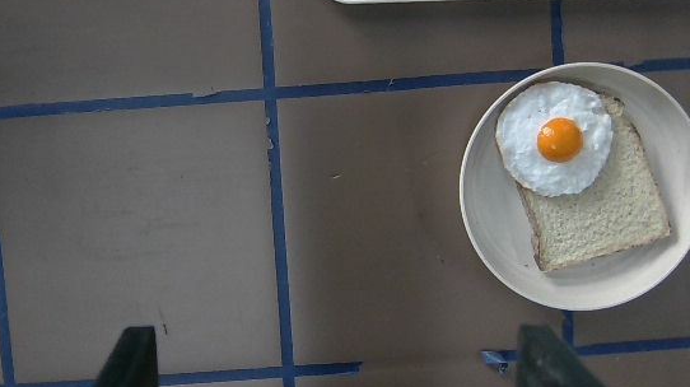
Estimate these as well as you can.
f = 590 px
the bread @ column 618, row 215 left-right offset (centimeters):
25 right
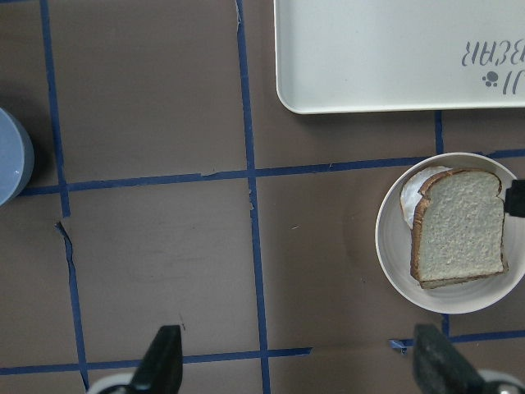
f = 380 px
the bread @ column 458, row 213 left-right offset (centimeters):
21 right
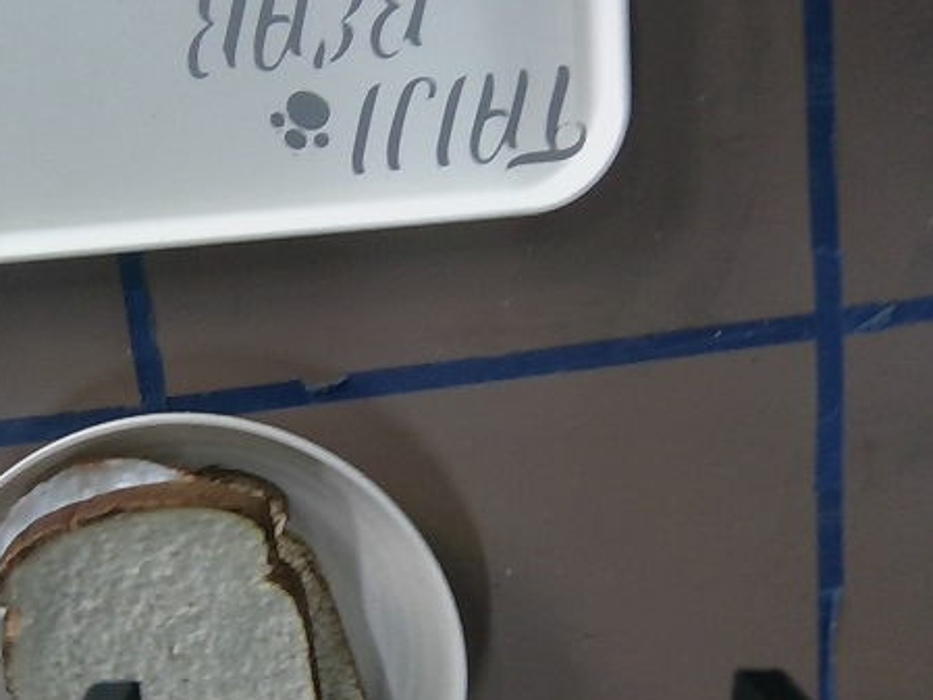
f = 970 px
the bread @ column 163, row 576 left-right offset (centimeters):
8 left
